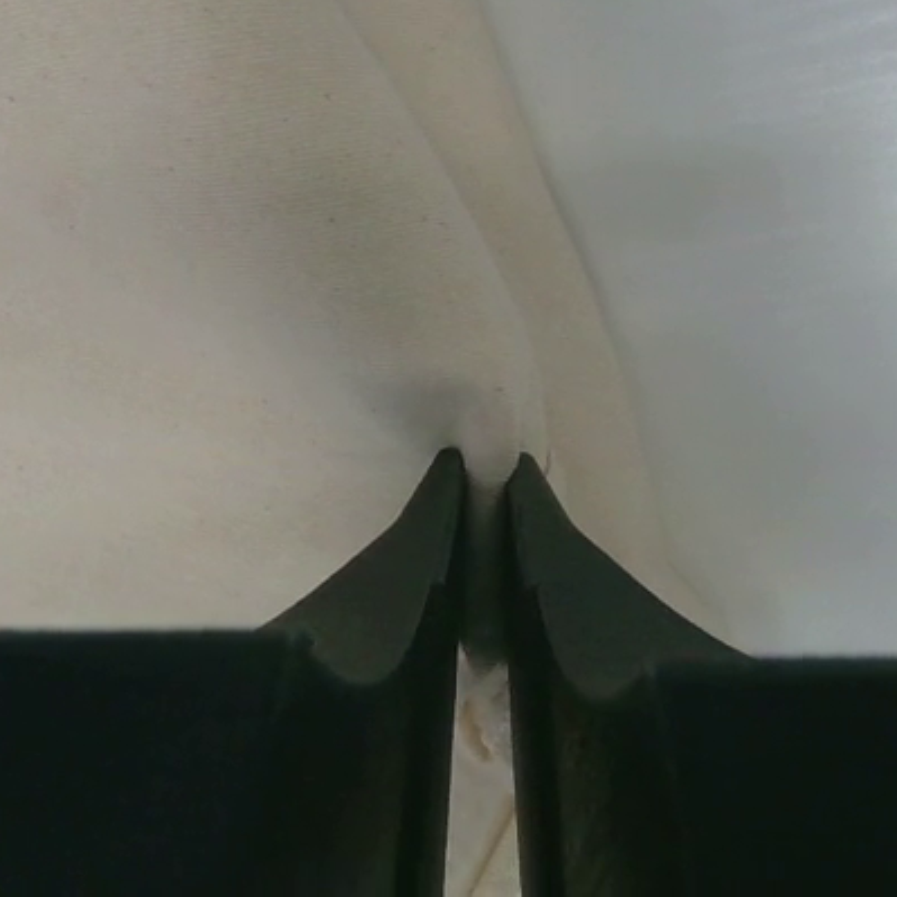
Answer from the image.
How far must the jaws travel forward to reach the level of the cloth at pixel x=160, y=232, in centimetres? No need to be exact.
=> ~5 cm
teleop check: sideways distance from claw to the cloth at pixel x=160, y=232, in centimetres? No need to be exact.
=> left 7 cm
